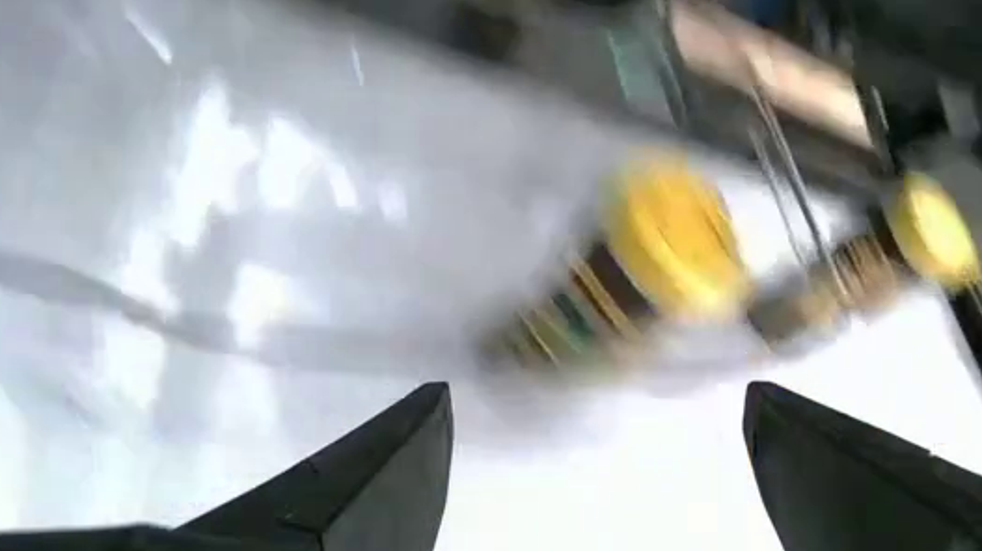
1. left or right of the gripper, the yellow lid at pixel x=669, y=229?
Right, as far as I can tell.
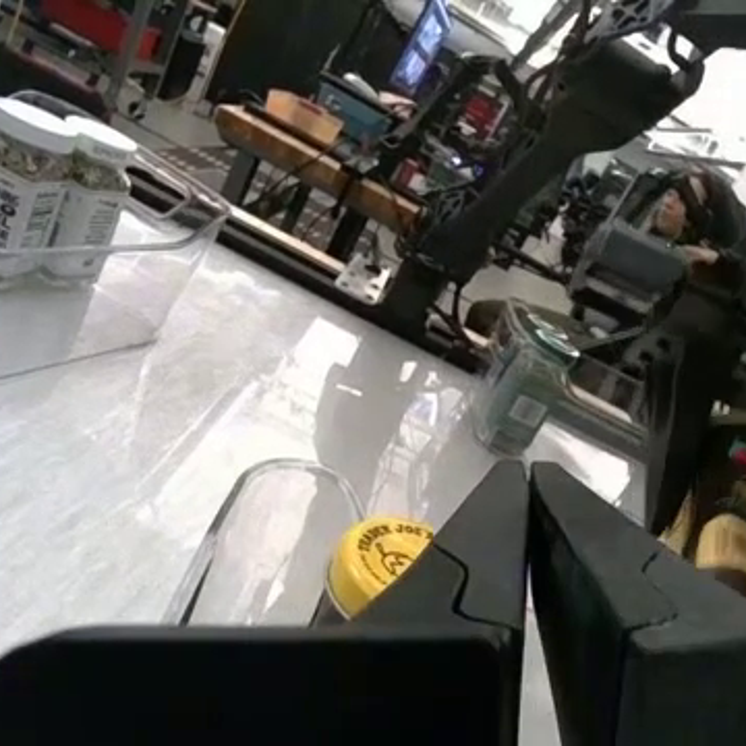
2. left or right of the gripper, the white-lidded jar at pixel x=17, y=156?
Left, as far as I can tell.
